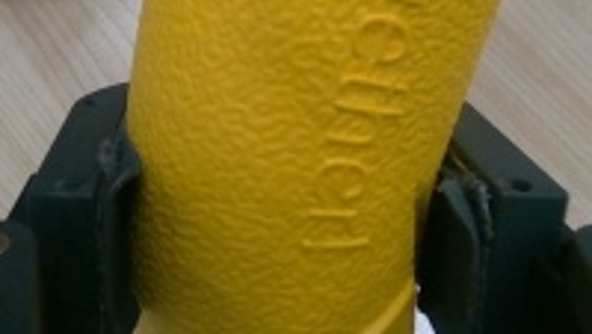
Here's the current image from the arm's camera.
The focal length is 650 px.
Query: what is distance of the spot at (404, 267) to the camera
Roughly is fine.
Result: 8 cm
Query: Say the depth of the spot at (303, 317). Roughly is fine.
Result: 8 cm
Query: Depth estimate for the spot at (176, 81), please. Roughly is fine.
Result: 7 cm
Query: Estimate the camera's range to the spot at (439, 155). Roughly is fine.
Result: 8 cm
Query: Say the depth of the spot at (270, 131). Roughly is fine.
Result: 7 cm
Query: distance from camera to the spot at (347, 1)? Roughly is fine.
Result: 6 cm
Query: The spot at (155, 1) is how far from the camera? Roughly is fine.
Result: 7 cm
